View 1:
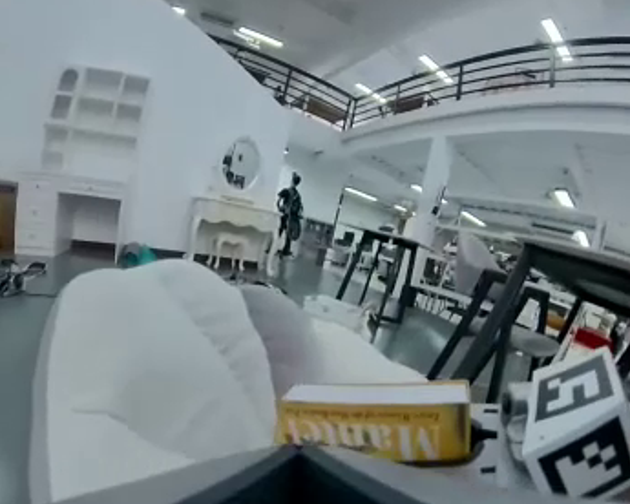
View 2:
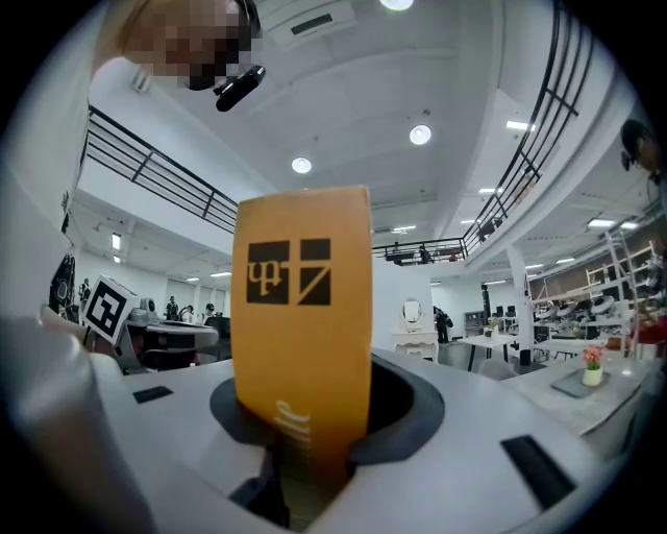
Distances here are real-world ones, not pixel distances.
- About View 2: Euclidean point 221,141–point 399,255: 6.28 m
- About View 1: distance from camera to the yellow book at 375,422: 0.16 m
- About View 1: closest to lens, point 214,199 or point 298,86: point 214,199
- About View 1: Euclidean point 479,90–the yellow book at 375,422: 4.54 m
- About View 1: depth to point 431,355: 1.85 m
